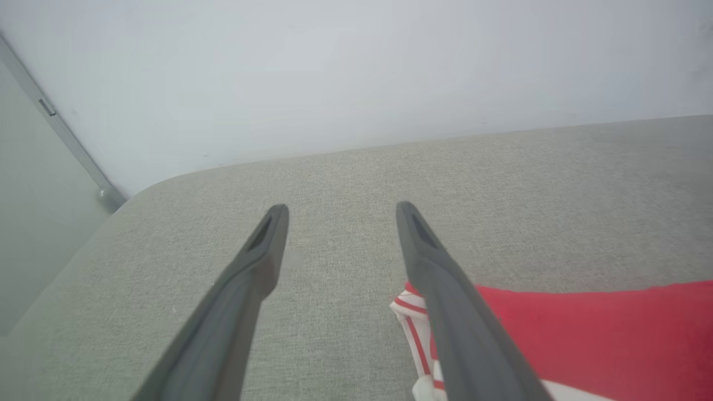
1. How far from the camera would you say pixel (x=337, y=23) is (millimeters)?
483
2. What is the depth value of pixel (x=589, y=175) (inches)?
12.1
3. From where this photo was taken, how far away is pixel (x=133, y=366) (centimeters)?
19.6
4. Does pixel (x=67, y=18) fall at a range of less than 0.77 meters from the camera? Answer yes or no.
Yes.
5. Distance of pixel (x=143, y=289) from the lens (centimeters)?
25.4
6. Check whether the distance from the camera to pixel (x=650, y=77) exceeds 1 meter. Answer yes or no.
No.
